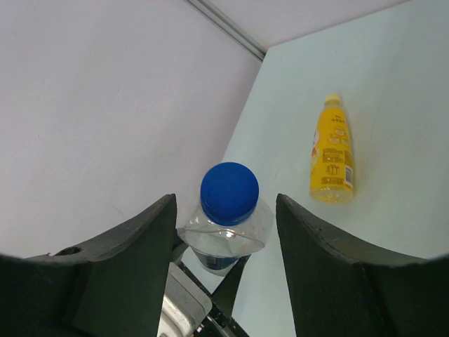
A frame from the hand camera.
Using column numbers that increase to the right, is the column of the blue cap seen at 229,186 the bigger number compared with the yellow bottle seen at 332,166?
no
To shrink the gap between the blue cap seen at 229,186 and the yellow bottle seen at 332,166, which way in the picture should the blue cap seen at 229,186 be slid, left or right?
right
